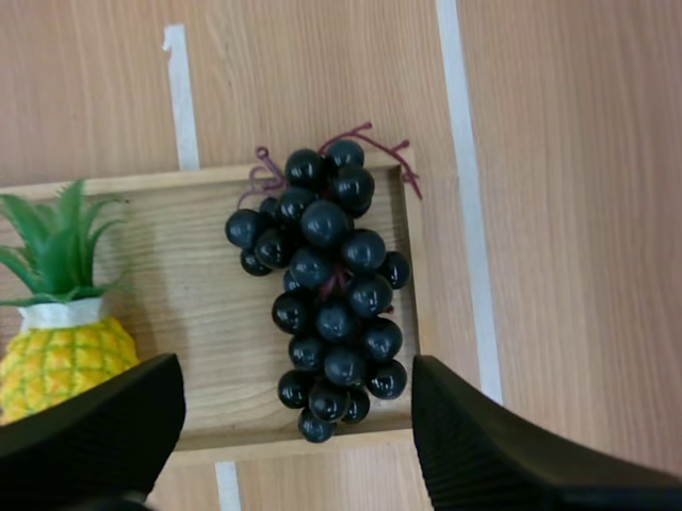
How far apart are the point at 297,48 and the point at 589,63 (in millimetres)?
176

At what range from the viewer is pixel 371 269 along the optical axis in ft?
0.62

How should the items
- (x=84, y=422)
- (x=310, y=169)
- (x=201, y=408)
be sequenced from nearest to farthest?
(x=84, y=422) → (x=310, y=169) → (x=201, y=408)

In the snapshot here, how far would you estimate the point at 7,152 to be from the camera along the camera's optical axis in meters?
0.25

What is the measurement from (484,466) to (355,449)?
19.9 cm

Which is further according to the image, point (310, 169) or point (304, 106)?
point (304, 106)

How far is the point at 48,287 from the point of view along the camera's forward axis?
0.19 meters

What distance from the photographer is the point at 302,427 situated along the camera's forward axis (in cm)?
21.7

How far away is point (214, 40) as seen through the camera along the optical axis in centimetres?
24.6

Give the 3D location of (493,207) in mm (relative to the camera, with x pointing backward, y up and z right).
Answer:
(-247, 32, 90)

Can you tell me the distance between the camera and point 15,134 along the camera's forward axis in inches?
9.70

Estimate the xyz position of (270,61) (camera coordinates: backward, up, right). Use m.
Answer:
(-0.246, 0.119, -0.044)

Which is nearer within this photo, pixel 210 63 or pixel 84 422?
pixel 84 422

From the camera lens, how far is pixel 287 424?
0.24 metres

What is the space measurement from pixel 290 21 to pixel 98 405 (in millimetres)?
239

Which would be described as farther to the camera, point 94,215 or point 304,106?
point 304,106

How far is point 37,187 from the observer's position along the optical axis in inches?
8.75

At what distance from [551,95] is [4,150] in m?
0.33

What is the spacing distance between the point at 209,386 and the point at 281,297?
8.4 centimetres

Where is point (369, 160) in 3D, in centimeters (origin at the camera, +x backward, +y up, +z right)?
(-22.5, 5.4, 1.4)

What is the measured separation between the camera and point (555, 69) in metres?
0.25

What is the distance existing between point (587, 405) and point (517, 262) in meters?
0.10

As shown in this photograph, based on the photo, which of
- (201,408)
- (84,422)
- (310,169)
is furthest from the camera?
(201,408)
